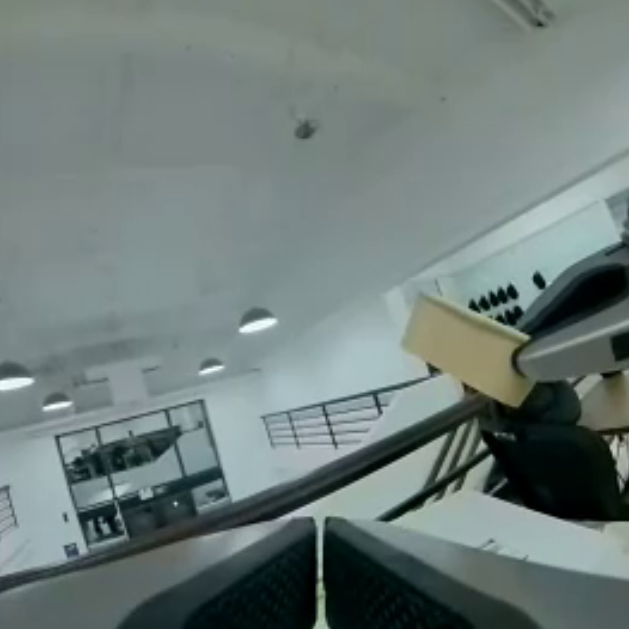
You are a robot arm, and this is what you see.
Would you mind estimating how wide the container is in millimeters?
Approximately 47 mm.
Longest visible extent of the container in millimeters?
Approximately 89 mm.
